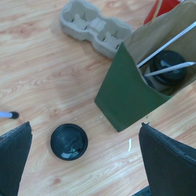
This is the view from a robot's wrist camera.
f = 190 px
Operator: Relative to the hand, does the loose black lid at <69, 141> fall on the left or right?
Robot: left
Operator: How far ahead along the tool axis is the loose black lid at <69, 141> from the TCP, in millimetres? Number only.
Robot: 142
